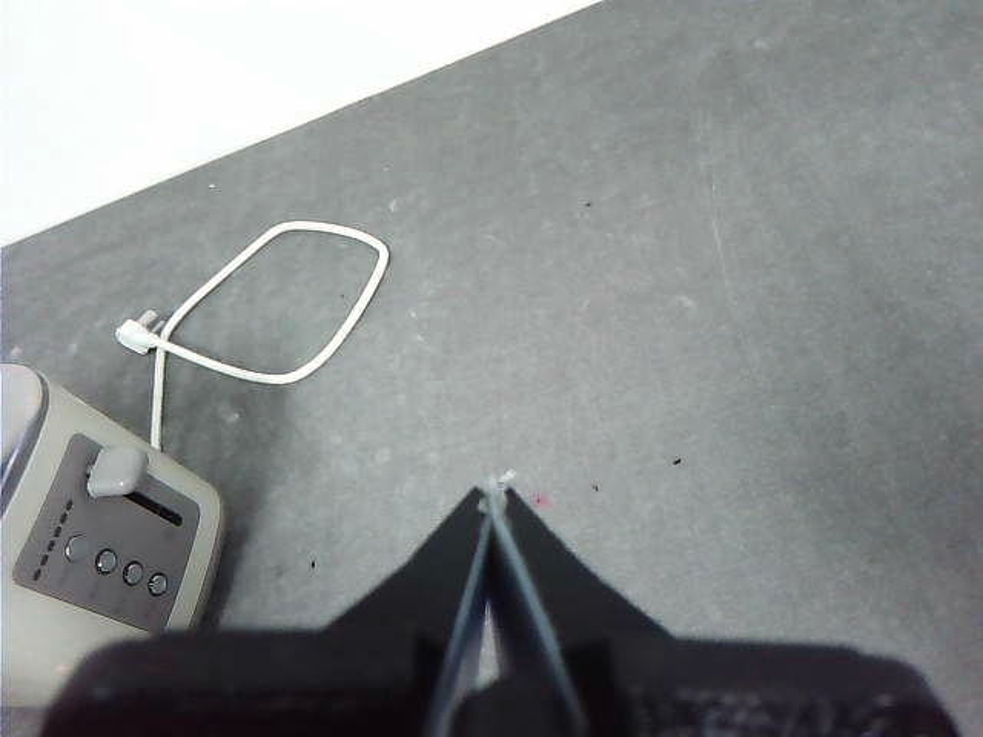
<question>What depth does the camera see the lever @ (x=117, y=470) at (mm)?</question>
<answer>Close to 369 mm.</answer>
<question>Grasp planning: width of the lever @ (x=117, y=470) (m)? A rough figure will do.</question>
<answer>Best guess: 0.03 m.</answer>
